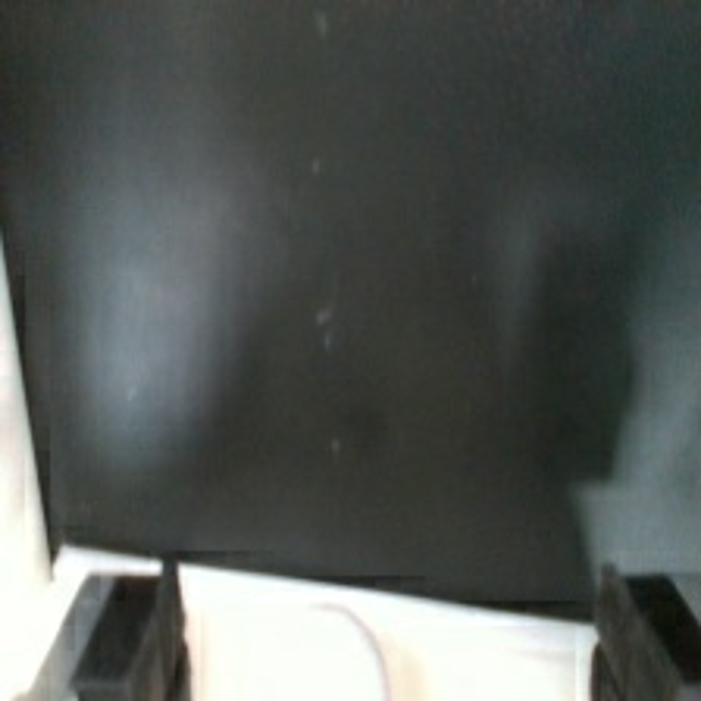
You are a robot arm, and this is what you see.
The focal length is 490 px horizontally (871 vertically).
Q1. Estimate how far from the lens the surface at (586, 317) is. Report lengths in mm. No need to be exact.
A1. 86 millimeters

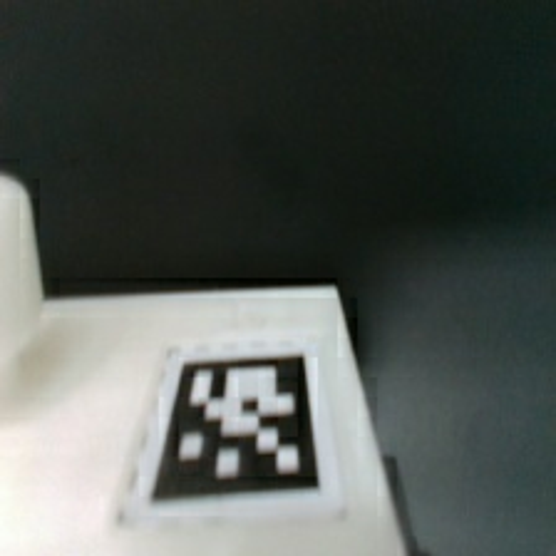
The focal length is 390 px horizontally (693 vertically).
Q2. Estimate how far from the lens the surface at (338, 38) is. Report lengths in mm. No need to be exact.
A2. 78 millimeters

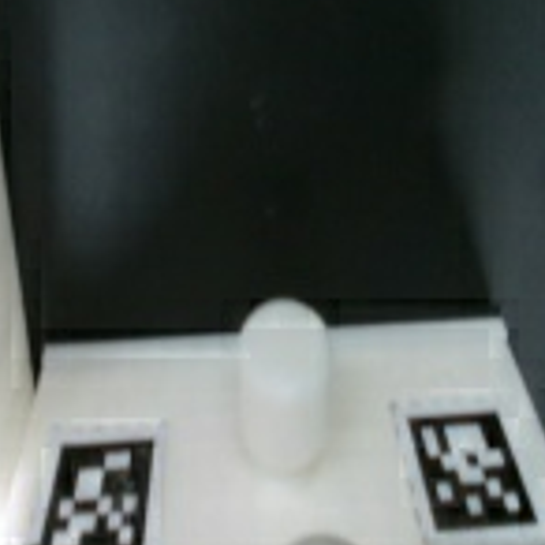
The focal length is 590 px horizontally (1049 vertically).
Q3. Estimate how far from the lens the surface at (419, 397) is. Report lengths in mm. No need to be exact.
A3. 136 millimeters

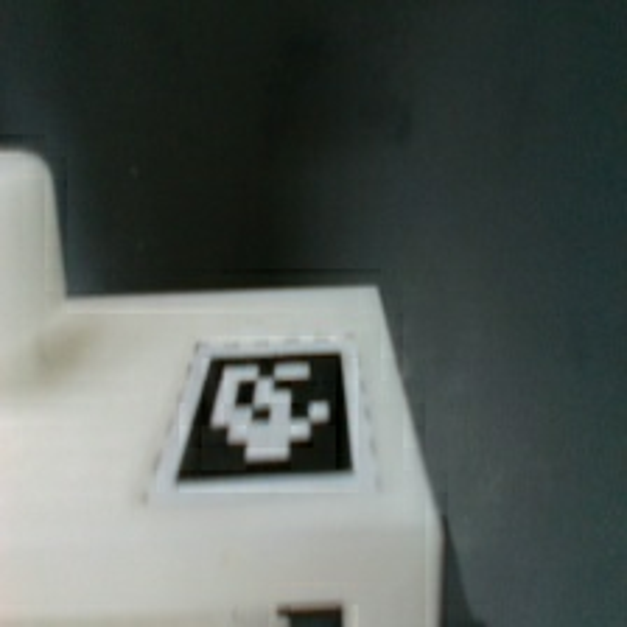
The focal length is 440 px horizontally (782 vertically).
Q4. Estimate how far from the lens the surface at (118, 239) is. Report lengths in mm. No need to be exact.
A4. 129 millimeters

